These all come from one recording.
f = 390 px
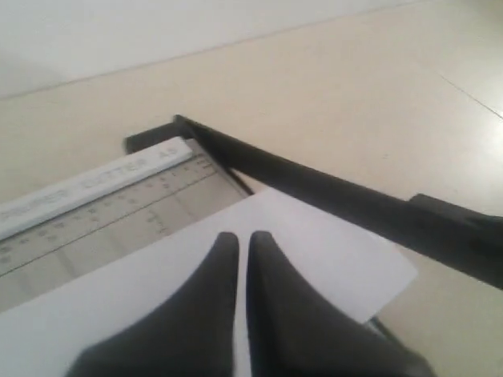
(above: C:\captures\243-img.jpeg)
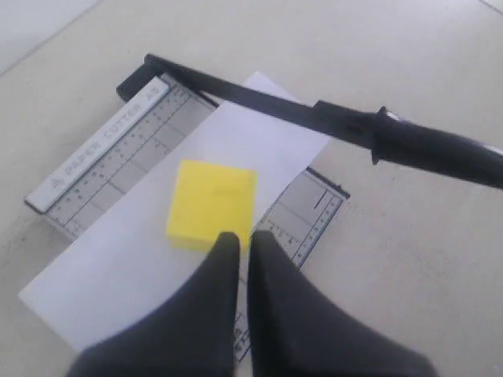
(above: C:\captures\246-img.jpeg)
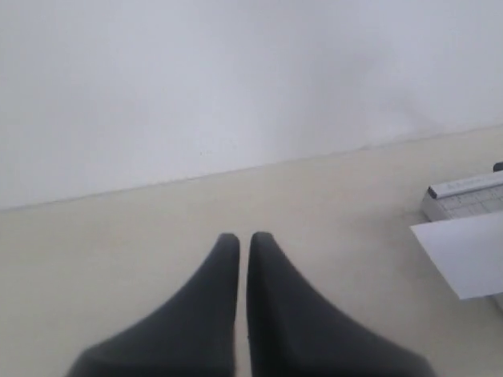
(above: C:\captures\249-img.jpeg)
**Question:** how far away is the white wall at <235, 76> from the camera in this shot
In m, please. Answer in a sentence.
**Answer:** The white wall at <235, 76> appears at a camera distance of 0.550m.

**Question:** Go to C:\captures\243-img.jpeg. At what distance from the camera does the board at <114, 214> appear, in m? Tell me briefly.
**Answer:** The board at <114, 214> is at a depth of 0.239m.

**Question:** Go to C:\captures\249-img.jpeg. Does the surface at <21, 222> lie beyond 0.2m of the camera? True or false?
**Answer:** true

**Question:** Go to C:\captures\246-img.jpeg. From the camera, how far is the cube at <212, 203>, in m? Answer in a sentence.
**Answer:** The distance between the lens and the cube at <212, 203> is 0.295m.

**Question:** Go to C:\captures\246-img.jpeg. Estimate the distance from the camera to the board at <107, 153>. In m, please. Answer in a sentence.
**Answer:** The photo places the board at <107, 153> at a depth of 0.348m.

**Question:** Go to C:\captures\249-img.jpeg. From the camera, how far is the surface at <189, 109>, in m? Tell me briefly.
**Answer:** Measured from the camera, the surface at <189, 109> is 0.569m away.

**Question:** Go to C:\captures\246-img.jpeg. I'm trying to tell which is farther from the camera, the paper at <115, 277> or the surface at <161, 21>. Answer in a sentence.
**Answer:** Between the paper at <115, 277> and the surface at <161, 21>, the one lying at greater depth is the surface at <161, 21>.

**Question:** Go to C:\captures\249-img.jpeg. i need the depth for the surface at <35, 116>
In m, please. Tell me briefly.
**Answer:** The surface at <35, 116> is at a depth of 0.526m.

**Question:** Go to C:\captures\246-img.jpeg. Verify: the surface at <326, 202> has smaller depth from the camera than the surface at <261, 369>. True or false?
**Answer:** false

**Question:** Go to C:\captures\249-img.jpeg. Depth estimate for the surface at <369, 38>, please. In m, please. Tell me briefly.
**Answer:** The depth at the surface at <369, 38> is 0.556m.

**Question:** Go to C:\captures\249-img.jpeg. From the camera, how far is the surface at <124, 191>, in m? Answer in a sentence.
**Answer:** In camera coordinates, the surface at <124, 191> has a depth of 0.648m.

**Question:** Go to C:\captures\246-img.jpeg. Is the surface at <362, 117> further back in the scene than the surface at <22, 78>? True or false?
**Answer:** false

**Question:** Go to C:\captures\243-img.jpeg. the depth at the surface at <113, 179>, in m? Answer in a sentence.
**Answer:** In camera coordinates, the surface at <113, 179> has a depth of 0.245m.

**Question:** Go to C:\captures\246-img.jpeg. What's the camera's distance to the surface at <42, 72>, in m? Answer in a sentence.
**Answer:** Seen from the camera, the surface at <42, 72> lies at a depth of 0.415m.

